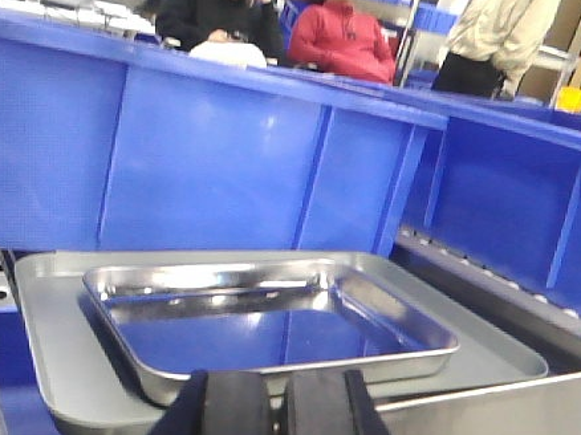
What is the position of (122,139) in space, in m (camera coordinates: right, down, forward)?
(-0.133, -0.061, 0.514)

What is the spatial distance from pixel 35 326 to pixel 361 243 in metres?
0.372

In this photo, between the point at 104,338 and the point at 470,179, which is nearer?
the point at 104,338

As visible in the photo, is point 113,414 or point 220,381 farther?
point 113,414

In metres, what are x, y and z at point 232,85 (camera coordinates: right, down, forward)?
(-0.048, -0.110, 0.547)

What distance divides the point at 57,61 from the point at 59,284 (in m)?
0.161

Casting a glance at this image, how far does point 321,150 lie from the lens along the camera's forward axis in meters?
0.621

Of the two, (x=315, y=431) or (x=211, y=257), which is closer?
(x=315, y=431)

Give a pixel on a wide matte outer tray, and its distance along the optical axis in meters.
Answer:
(56, 372), 0.368 meters

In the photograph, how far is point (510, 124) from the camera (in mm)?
701

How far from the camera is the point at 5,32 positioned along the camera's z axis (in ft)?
1.451

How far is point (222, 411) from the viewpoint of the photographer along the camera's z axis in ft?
0.312

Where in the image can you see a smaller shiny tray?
[267,322]

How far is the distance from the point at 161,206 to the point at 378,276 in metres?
0.227

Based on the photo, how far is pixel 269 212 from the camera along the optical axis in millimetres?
617

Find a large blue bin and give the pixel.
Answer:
(177,151)

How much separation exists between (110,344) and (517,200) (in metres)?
0.469

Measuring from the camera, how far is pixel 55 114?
0.481m

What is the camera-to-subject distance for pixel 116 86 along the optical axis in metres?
0.494

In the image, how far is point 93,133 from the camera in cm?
49.9
